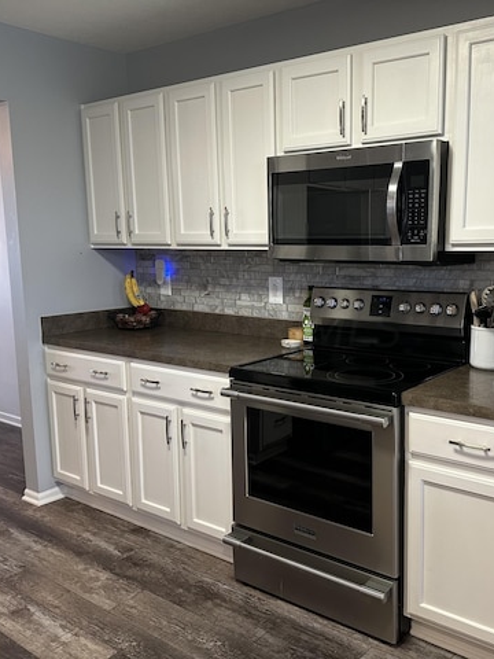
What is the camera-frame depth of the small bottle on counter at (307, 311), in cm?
284.8
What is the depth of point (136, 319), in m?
3.447
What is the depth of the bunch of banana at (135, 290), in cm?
360.5
